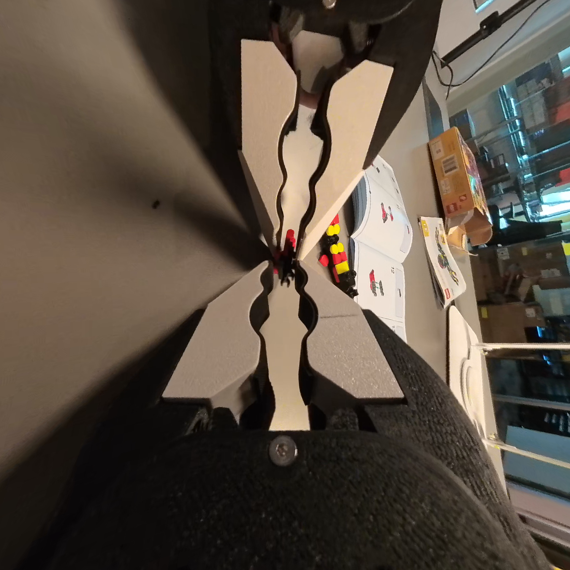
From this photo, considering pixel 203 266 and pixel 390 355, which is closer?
pixel 390 355

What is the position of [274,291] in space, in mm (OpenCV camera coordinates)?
(-7, 4, 158)

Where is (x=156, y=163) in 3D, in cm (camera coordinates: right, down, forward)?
(-6.5, -6.2, 12.1)

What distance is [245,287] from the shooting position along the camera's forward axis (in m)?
0.109

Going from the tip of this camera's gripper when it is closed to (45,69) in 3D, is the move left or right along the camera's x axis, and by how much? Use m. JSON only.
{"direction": "left", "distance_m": 0.098}

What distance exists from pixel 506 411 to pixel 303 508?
16.767 feet

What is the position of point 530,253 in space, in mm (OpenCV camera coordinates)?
(3102, -403, 3023)

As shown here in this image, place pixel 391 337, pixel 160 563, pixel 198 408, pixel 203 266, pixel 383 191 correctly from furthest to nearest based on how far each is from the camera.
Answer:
pixel 383 191 → pixel 203 266 → pixel 391 337 → pixel 198 408 → pixel 160 563

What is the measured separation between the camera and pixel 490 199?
4.033m

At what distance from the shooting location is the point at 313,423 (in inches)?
6.31

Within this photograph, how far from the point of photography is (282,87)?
0.348 feet

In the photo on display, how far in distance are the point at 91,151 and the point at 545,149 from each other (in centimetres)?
512.1

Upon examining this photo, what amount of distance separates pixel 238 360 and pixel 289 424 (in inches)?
3.87

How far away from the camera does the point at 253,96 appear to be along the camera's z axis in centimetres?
10.8

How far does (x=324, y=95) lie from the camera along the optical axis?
111 mm

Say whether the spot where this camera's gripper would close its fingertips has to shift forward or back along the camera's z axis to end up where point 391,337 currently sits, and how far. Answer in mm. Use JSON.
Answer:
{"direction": "back", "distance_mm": 70}

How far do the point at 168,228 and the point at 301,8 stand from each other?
0.106 meters

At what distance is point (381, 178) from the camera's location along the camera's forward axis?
0.267 meters

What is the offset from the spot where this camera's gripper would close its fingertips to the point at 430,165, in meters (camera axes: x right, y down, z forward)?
(0.272, -0.210, 0.293)

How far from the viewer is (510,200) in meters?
3.924

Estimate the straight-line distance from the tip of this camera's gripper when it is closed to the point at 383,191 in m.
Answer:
0.168

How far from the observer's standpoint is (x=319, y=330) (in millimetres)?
85

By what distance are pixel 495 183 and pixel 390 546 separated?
5.086 metres

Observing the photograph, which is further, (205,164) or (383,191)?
(383,191)

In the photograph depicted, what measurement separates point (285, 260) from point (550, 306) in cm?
500.3

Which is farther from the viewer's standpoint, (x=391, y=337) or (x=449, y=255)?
(x=449, y=255)

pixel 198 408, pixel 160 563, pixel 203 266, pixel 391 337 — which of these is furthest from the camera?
pixel 203 266
